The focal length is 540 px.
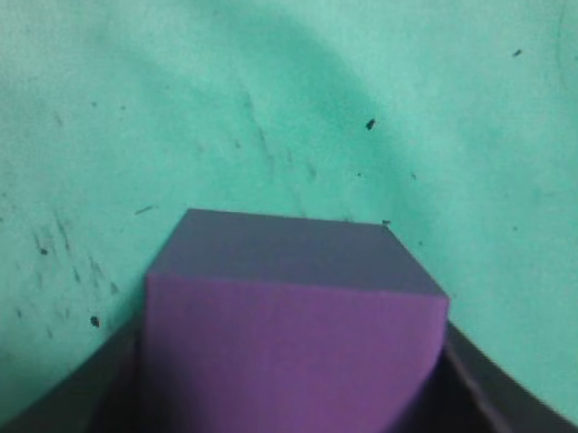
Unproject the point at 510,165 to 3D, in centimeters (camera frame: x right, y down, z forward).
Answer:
(6.1, -1.4, 15.0)

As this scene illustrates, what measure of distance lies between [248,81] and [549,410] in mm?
100

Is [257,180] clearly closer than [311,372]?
No

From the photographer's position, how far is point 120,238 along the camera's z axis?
14.9 cm

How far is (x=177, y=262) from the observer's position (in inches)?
4.03

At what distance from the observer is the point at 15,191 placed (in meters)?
0.144

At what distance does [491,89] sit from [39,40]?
0.117 meters

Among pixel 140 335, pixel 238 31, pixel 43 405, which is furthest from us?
pixel 238 31

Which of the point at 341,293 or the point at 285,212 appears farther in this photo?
the point at 285,212

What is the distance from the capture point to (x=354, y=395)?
3.95 inches

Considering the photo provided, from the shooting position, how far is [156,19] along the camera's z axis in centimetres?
13.6

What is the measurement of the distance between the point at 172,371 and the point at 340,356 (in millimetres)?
30

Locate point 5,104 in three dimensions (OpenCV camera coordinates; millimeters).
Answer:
(-73, -29, 139)

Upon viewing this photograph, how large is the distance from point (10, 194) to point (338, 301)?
97mm

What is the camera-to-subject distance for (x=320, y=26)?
13.9 cm

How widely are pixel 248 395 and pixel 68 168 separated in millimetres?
81

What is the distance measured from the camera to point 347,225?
14.6cm

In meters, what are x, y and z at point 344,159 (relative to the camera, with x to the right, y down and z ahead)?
(0.015, -0.015, 0.147)

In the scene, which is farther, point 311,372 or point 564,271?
point 564,271

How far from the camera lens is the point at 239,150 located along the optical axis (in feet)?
0.475

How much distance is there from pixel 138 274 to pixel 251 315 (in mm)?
64

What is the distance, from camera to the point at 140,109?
0.141 m

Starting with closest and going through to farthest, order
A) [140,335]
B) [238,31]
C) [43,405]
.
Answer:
[43,405]
[140,335]
[238,31]
